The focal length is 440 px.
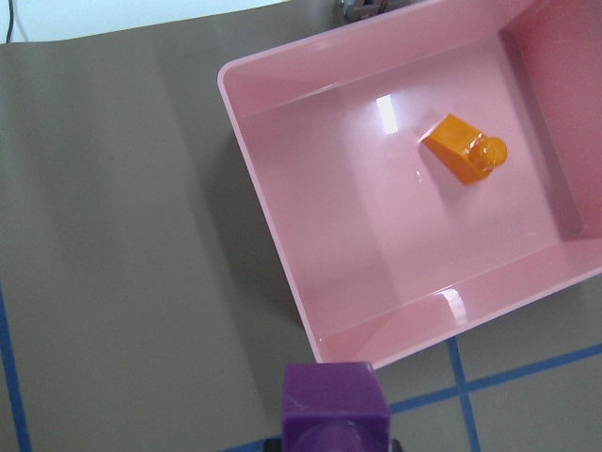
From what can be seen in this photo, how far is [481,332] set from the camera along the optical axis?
43.6 cm

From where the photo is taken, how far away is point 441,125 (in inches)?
16.50

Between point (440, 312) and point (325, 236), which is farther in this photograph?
point (325, 236)

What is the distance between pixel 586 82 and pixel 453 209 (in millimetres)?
161

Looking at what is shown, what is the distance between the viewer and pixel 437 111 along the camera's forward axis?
0.44m

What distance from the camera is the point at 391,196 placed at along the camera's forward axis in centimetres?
43.2

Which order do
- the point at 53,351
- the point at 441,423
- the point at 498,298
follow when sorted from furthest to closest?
the point at 441,423, the point at 53,351, the point at 498,298

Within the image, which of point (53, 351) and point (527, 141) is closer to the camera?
point (53, 351)

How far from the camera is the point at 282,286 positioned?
416 mm

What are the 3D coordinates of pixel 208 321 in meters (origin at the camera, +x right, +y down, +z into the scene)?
(-0.087, 0.086, 0.407)

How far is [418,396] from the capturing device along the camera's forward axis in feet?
1.40

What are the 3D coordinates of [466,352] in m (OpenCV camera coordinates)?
(0.163, 0.123, 0.433)

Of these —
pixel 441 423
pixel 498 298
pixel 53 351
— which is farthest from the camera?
pixel 441 423

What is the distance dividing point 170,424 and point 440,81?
420 millimetres

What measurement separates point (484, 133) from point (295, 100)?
0.20 m

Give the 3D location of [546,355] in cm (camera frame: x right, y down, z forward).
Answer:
(24.8, 12.8, 44.2)

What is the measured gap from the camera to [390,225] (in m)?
0.43

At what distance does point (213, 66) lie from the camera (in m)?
0.42

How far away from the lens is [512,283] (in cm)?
37.9

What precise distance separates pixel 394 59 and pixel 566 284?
0.25 meters

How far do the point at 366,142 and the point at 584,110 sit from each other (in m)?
0.20

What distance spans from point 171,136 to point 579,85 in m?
0.38

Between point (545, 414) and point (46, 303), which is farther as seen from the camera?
point (545, 414)
